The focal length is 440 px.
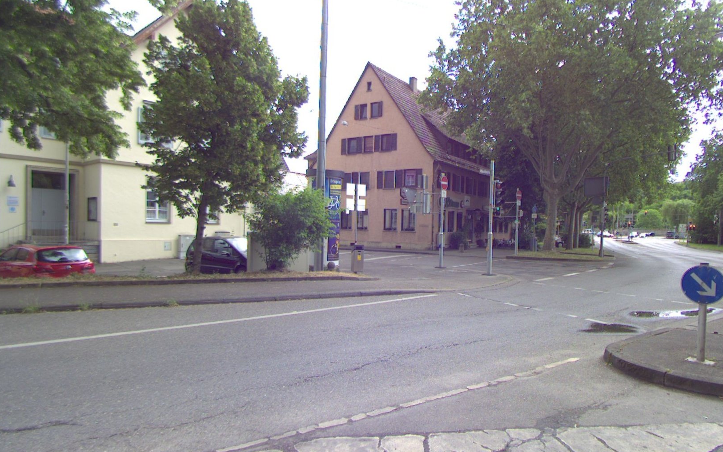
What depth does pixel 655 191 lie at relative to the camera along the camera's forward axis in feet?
165

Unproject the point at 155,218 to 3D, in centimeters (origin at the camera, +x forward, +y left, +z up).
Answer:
(2296, 1047, 38)

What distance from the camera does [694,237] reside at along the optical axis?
230 feet

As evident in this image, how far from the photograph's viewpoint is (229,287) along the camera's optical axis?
31.0 feet

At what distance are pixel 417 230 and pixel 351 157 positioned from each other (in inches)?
337

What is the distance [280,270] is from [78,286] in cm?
444

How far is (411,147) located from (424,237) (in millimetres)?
6683

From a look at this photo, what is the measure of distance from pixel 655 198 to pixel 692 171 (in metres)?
31.8

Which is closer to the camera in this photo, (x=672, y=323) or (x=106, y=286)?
(x=672, y=323)

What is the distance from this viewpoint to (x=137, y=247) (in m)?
22.2

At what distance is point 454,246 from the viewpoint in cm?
3354

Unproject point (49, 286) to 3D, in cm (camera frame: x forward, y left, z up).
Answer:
(900, 617, -114)

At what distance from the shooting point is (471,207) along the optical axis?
38573 mm

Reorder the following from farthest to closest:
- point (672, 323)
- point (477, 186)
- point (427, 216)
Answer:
point (477, 186) → point (427, 216) → point (672, 323)

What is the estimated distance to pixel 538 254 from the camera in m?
25.4

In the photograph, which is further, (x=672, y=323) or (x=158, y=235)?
(x=158, y=235)

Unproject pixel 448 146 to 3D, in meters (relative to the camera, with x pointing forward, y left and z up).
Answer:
(36.65, -7.38, 6.41)

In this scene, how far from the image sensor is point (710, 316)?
783cm

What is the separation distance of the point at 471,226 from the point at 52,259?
104ft

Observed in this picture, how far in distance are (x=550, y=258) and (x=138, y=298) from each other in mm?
22127

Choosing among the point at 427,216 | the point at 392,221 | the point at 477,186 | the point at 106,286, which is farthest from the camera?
the point at 477,186

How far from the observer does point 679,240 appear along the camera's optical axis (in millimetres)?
72270

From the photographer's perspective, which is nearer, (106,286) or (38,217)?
(106,286)
